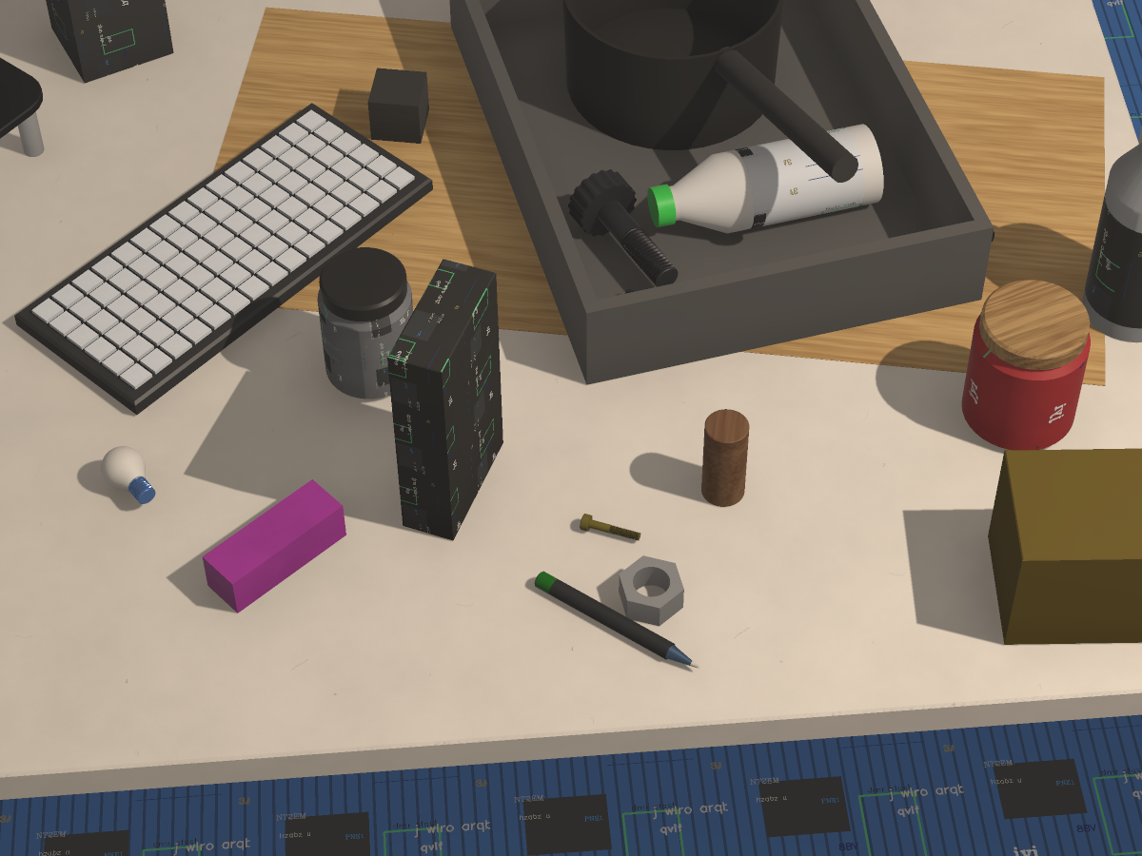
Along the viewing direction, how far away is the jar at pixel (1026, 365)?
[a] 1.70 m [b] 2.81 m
a
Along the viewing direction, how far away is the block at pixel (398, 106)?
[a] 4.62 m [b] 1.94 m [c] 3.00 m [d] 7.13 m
b
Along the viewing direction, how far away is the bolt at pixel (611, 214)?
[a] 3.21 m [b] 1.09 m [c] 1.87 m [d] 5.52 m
c
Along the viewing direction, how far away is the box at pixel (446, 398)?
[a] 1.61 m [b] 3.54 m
a
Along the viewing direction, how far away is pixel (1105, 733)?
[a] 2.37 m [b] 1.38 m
a
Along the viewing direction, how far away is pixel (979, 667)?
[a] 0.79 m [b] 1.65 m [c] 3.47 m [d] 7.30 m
b
